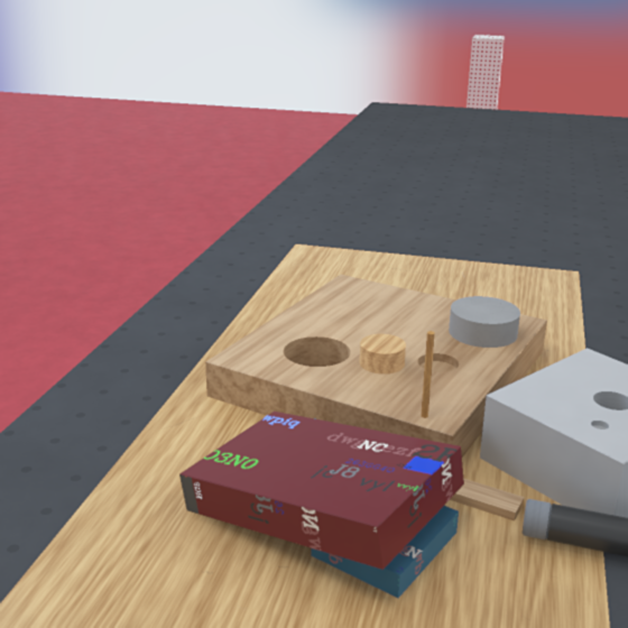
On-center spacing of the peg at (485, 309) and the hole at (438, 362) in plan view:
5.9 centimeters
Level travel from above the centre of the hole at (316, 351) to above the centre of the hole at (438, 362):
8.0 centimeters
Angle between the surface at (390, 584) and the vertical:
0 degrees
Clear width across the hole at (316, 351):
4.5 centimeters
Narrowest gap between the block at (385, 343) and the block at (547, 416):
0.9 centimeters
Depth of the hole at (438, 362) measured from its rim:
0.6 centimeters
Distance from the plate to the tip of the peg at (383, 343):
1.4 centimeters
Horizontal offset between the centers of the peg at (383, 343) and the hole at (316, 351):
4.5 centimeters
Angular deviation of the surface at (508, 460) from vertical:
0 degrees
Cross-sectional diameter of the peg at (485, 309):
4.7 centimeters
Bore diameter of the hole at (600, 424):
0.9 centimeters
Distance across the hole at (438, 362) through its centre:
2.7 centimeters
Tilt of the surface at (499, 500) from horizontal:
1 degree
